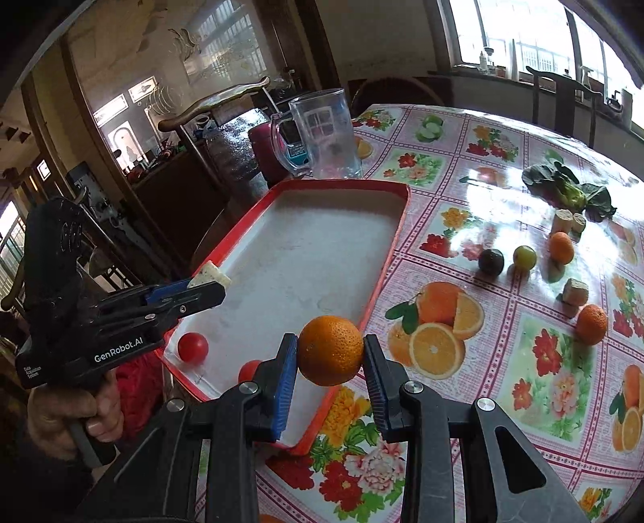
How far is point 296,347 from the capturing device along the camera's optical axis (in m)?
0.11

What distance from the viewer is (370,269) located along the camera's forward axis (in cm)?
24.1

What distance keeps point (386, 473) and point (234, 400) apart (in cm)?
12.9

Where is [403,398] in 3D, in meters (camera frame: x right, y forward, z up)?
(0.024, 0.070, -0.039)

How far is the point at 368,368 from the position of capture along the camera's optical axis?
0.306 ft

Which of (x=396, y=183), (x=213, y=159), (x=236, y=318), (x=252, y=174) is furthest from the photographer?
(x=252, y=174)

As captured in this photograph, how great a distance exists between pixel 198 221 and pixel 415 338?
119.3 centimetres

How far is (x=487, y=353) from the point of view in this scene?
0.16 m

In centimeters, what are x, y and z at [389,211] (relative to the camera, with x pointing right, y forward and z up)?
(7.5, 29.0, 8.0)

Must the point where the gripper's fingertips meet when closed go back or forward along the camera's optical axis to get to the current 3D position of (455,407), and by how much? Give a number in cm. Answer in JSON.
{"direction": "back", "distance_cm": 6.4}

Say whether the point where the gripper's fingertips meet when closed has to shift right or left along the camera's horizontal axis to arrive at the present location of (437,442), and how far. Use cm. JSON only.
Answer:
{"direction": "right", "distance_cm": 2.7}

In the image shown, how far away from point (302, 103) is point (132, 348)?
1.075 ft

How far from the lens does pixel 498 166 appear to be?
0.970 feet

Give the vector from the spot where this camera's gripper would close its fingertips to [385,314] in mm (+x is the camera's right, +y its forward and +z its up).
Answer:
(48, 78, 4)

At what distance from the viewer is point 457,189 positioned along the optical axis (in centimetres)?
29.5

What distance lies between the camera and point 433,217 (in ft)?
0.89

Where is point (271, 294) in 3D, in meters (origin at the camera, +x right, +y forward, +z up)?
(-0.058, 0.252, -0.019)

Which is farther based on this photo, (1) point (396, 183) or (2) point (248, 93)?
(2) point (248, 93)

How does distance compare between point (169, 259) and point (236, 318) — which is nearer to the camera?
point (236, 318)

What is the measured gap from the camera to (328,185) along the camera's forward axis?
331mm

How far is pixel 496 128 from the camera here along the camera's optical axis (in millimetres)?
319

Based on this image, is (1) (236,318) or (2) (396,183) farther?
(2) (396,183)

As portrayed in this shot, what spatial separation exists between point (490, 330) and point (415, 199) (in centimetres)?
19.9

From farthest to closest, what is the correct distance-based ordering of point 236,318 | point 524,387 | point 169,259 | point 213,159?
point 169,259 → point 213,159 → point 236,318 → point 524,387

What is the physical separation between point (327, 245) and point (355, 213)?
62mm

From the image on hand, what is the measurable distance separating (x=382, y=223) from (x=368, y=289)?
94mm

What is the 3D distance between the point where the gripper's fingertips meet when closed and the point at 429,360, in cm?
9.1
